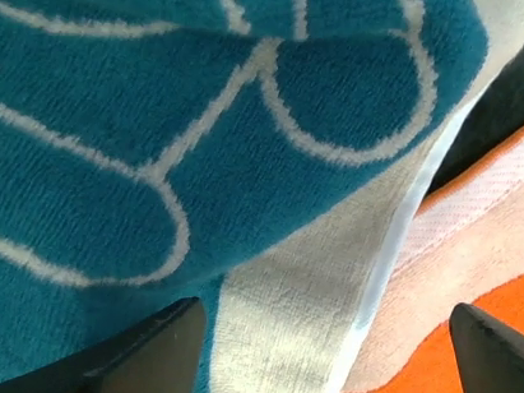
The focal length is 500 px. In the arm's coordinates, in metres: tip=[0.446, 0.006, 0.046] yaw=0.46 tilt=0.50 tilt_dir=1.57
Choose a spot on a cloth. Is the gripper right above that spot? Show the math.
Cloth: pixel (217, 120)
Where the gripper would land: (314, 286)
Offset right in the image ≈ -0.028 m
Offset up in the image ≈ 0.056 m
Image right, in the arm's axes = (cos(yaw), sin(yaw)) = (cos(0.46), sin(0.46)) = (0.896, 0.444)
Image up, in the arm's axes = (-sin(yaw), cos(yaw)) = (-0.444, 0.896)
Move = offset right * image right + offset up * image up = -0.028 * (0.896, 0.444) + 0.056 * (-0.444, 0.896) = (-0.050, 0.038) m
Goal = tip + move = (0.446, 0.006) + (-0.050, 0.038) = (0.396, 0.044) m
Length of the move = sqrt((-0.050)^2 + 0.038^2) = 0.063 m
Lined up (within 0.02 m)? 0.063 >= 0.02, so no
